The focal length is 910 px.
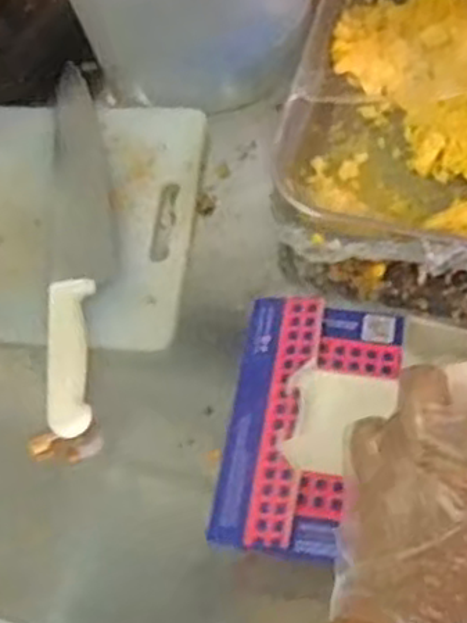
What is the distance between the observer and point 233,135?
795 mm

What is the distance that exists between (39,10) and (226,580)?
0.528 meters

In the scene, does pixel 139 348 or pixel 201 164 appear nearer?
pixel 139 348

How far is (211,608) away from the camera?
63.9 centimetres

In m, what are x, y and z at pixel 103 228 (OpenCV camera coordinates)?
(-0.106, -0.068, 0.749)

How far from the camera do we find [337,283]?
716mm

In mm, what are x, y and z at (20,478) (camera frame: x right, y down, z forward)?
(-154, 119, 680)

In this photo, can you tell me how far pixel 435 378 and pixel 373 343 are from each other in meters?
0.132

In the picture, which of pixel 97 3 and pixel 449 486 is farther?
pixel 97 3

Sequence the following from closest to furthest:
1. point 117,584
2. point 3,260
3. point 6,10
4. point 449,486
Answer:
1. point 449,486
2. point 117,584
3. point 3,260
4. point 6,10

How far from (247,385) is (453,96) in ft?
1.053

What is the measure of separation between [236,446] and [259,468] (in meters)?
0.028

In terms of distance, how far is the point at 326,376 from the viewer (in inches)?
23.95

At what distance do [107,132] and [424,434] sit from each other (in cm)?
43.9

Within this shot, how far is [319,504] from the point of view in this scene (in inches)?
22.66

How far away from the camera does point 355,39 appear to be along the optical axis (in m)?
0.777

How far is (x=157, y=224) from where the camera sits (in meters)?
0.745

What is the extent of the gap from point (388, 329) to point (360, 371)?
0.127 feet

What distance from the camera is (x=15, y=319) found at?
2.379 ft

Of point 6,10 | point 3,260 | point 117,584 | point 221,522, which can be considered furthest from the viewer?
point 6,10

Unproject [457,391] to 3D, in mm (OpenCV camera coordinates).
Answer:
(129, 46, 518)

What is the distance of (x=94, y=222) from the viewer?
0.753 m
